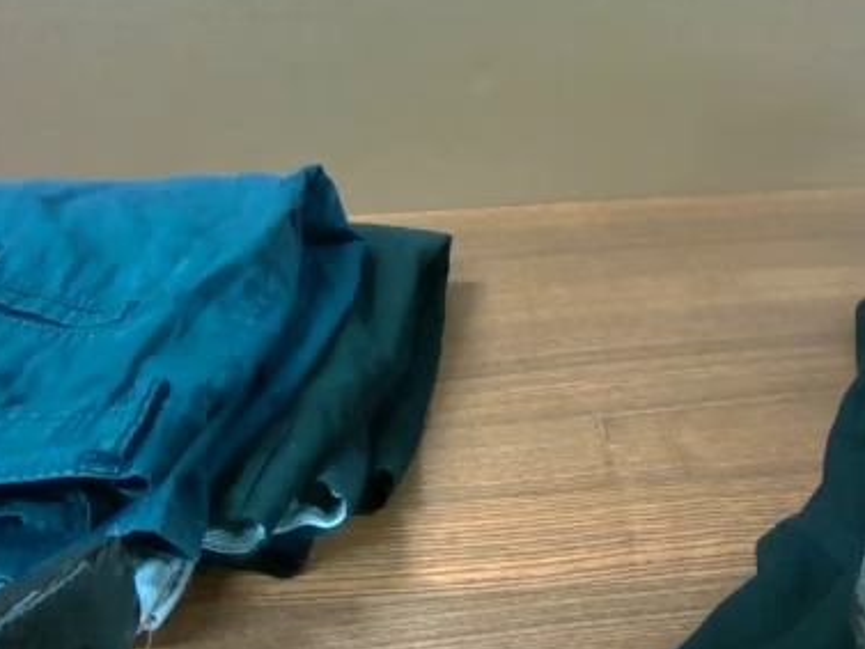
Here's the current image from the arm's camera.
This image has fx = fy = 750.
Would the centre of the photo get closer to the teal-blue garment near <44, 340> if the teal-blue garment near <44, 340> were nudged slightly leftward? no
Assuming grippers parked at each side edge of the image and the closer one picks things up, will the right gripper pick up the teal-blue garment near <44, 340>? no
